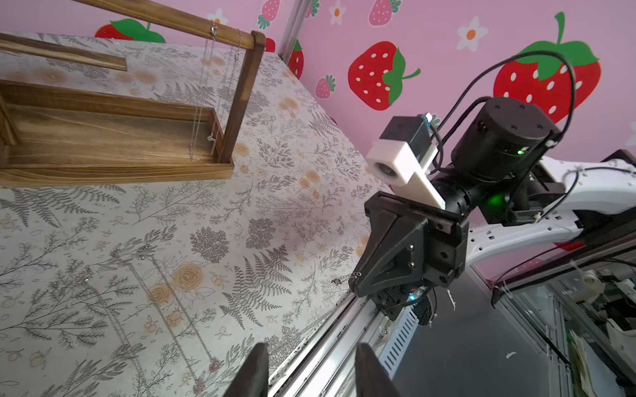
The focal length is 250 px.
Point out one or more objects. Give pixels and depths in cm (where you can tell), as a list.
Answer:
- brown wooden jewelry display stand (98, 133): 41.8 cm
- thin necklace (202, 88)

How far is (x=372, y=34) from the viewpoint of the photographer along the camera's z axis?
0.723 metres

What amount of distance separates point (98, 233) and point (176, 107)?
0.844 feet

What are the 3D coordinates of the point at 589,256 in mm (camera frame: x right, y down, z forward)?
(604, 122, 544)

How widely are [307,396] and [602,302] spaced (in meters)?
1.176

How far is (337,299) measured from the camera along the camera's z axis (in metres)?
0.458

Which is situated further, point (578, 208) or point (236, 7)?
point (236, 7)

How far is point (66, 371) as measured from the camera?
257 millimetres

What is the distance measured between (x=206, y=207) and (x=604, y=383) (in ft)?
3.983

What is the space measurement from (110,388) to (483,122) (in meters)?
0.465

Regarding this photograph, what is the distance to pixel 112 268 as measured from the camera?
0.326m

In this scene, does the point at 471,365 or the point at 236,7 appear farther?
the point at 236,7

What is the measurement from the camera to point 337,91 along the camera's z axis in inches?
33.35

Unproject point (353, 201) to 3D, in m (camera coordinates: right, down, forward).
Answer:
(0.090, 0.010, 0.632)

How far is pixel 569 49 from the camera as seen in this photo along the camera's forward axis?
0.509m

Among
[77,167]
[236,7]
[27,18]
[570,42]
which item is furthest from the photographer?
[236,7]

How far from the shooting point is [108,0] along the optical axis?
0.242 m

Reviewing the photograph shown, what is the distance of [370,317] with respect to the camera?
46.7cm
